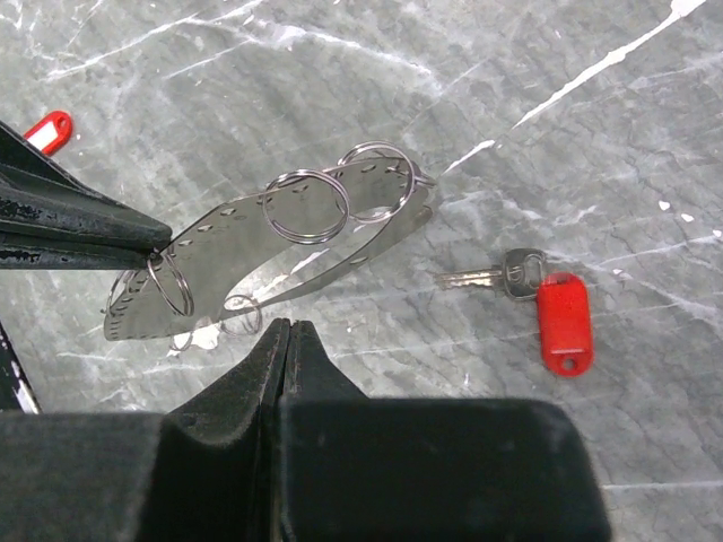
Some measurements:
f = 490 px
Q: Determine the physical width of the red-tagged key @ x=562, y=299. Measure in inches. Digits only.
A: 1
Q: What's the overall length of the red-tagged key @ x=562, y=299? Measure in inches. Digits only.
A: 2
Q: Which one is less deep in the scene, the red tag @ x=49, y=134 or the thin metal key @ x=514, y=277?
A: thin metal key
